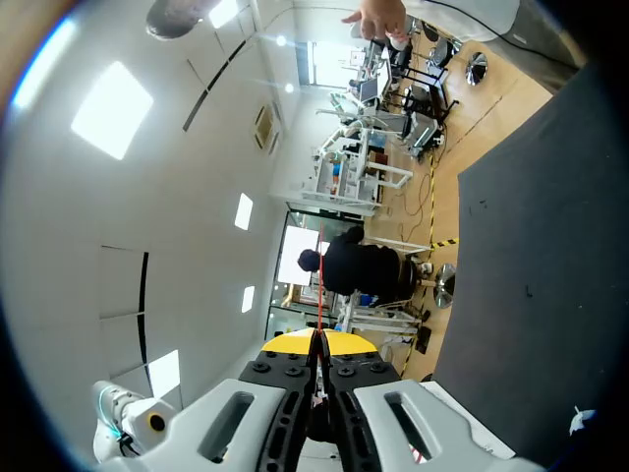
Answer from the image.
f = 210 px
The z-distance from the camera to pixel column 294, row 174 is 4.52 m.
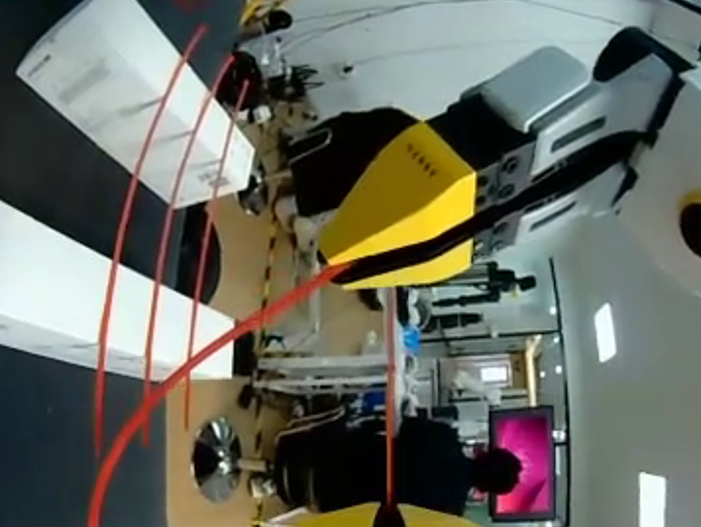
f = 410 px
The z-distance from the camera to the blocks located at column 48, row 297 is 0.20 m.
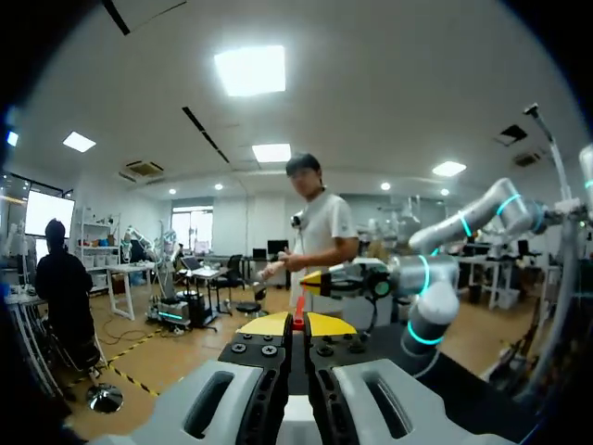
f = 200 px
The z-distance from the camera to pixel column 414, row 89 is 1.40 m.
